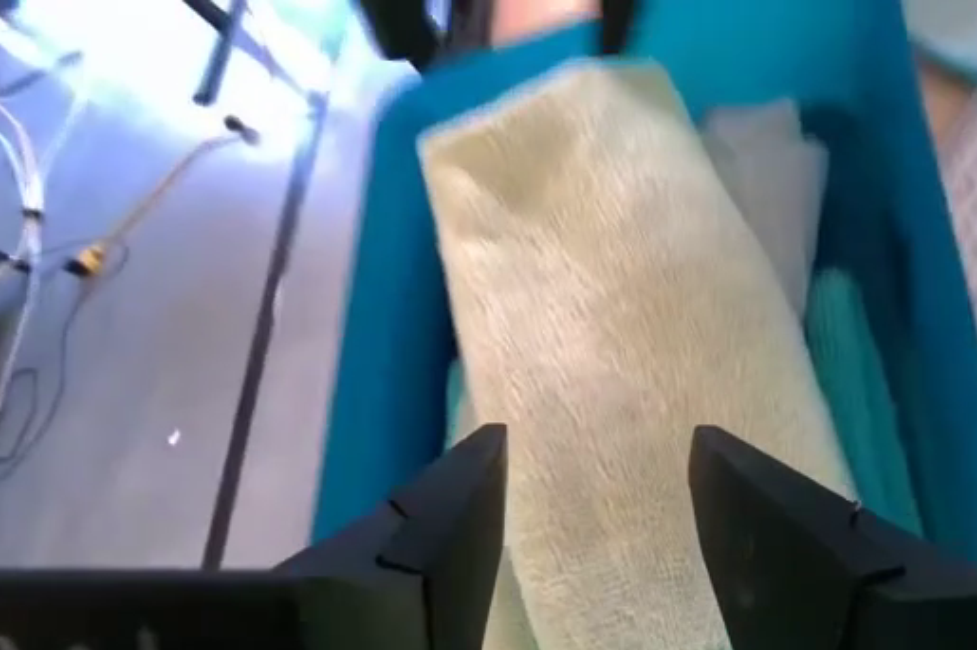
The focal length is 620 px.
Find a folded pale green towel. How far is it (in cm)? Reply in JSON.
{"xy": [619, 323], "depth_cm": 17.5}
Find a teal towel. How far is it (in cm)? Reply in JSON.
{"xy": [869, 406], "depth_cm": 17.6}
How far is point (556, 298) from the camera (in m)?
0.186
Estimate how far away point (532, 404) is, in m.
0.173
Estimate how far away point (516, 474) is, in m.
0.166
